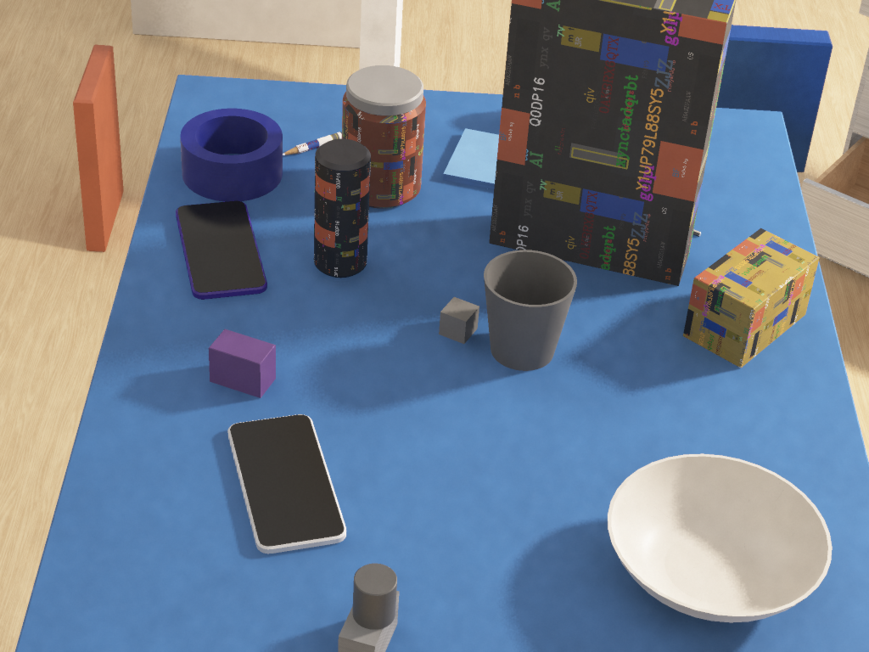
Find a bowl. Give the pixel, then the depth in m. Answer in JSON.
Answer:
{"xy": [719, 537], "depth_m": 1.429}

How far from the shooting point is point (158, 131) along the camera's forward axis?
3321mm

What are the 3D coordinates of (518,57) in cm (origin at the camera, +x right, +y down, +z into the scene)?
(7.9, -25.3, 160.2)

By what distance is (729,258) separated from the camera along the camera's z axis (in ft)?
5.327

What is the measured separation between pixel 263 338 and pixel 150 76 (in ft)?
6.517

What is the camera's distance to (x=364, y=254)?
168.0 cm

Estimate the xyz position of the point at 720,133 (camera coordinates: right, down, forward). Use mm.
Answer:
(326, -218, 1933)

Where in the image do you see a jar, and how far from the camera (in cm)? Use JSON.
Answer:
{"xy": [387, 130], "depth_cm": 171.4}

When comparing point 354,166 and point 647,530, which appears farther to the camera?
point 354,166

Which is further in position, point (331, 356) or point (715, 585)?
point (331, 356)

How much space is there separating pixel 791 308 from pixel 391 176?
42.7 cm

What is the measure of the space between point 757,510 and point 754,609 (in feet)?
0.337

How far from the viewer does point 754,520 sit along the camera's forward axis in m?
1.433

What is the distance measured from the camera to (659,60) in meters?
1.560

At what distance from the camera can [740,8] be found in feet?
12.608

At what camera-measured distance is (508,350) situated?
1575mm

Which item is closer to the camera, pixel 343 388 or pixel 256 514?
pixel 256 514

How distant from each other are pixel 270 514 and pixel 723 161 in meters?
0.739

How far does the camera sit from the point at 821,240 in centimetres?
285.9
